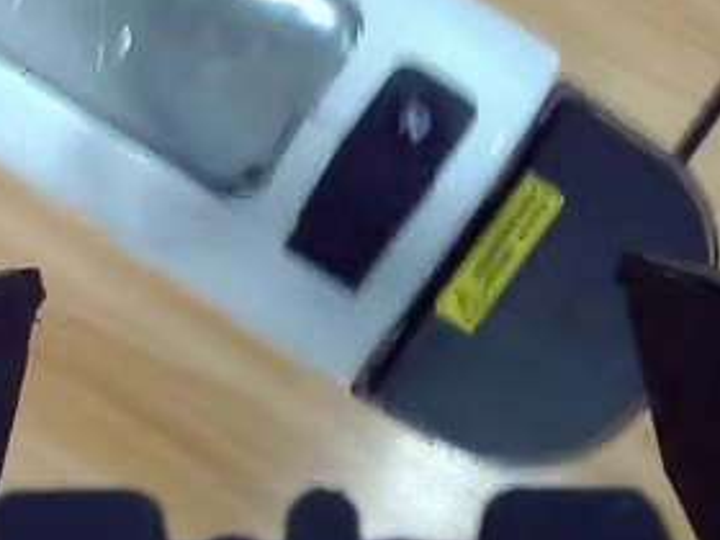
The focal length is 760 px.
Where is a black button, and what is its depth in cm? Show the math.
Location: (374, 186)
Edge pixels: (322, 266), (437, 84)
Size in the image = sqrt((437 - 322)**2 + (266 - 84)**2) = 215 px
Physical size ~ 4.4 cm
Distance from the camera = focal length * physical size / size in the image = 760 * 4.4 / 215 = 15.6 cm
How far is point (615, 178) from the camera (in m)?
0.205
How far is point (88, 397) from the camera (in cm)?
39.0
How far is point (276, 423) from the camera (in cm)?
38.5
